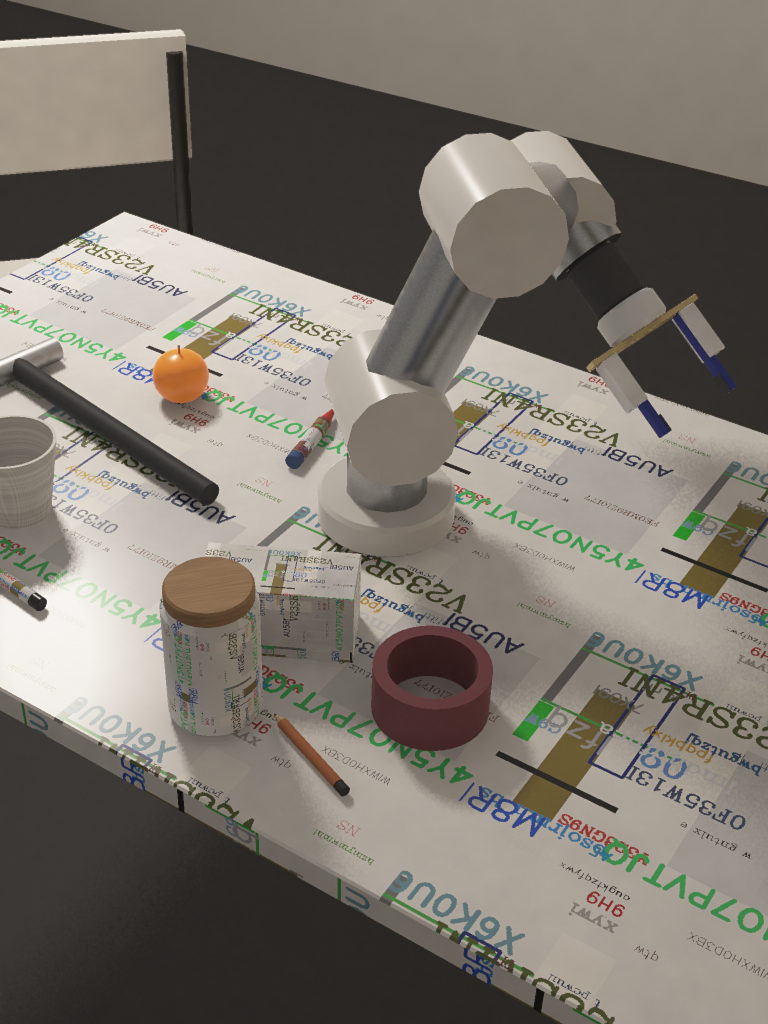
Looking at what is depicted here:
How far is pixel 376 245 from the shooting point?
3648 mm

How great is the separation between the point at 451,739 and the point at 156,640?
0.284 metres

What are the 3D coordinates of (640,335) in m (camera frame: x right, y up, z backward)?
(0.254, 0.175, -1.439)

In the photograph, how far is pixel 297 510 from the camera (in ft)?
4.722

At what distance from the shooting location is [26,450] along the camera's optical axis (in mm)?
1429

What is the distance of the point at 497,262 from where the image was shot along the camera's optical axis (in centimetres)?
122.3

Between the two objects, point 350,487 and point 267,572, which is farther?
point 350,487

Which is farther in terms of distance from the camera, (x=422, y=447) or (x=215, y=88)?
(x=215, y=88)

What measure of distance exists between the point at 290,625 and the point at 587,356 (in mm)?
2123

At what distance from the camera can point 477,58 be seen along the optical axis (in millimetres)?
4231

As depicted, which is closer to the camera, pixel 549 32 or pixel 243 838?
pixel 243 838

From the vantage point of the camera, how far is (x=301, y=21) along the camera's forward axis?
4466 millimetres

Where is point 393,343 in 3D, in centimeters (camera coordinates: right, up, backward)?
(0.8, 15.0, -129.5)

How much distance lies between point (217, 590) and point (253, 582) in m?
0.030

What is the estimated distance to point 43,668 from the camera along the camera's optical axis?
1252 millimetres

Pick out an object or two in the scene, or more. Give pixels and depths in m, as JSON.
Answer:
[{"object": "hammer", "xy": [100, 420], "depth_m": 1.513}, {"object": "jar", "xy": [212, 645], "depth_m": 1.126}]

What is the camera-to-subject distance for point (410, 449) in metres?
1.322

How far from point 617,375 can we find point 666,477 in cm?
13.8
